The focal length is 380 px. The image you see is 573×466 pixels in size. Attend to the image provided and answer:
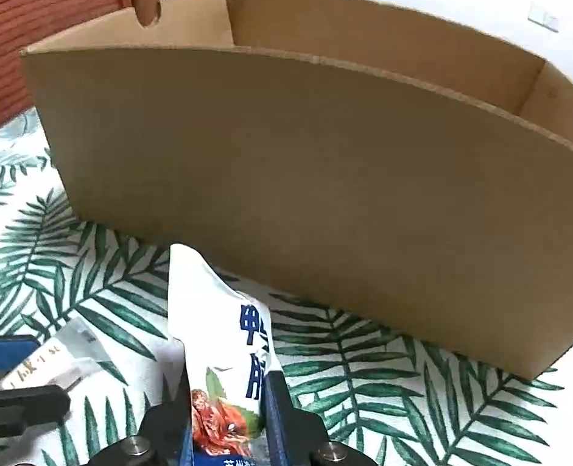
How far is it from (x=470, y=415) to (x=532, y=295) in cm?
6.5

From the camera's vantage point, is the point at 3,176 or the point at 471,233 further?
the point at 3,176

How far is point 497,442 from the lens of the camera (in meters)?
0.14

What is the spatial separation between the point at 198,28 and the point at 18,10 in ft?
2.27

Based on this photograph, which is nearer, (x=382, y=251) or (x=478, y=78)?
(x=382, y=251)

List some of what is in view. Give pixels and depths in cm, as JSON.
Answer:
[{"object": "white packet", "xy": [53, 362], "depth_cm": 13.7}, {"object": "open cardboard box", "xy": [363, 216], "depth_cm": 14.4}, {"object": "white-and-blue snack pouch", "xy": [223, 338], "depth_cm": 11.5}]

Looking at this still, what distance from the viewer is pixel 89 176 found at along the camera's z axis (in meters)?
0.19

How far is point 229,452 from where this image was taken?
9.6cm

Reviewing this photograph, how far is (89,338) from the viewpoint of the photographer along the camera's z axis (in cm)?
15.8

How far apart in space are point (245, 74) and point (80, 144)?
112mm

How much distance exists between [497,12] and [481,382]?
1894mm

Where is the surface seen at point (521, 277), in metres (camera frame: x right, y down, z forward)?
(0.096, 0.014, 0.130)

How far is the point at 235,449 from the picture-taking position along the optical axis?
0.318ft

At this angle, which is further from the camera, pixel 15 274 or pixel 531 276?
pixel 15 274

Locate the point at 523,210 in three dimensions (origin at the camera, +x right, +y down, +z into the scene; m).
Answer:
(0.083, -0.010, 0.112)

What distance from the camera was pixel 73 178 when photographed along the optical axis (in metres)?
0.20

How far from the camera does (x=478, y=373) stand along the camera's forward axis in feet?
0.55

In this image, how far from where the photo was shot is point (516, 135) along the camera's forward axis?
98 mm
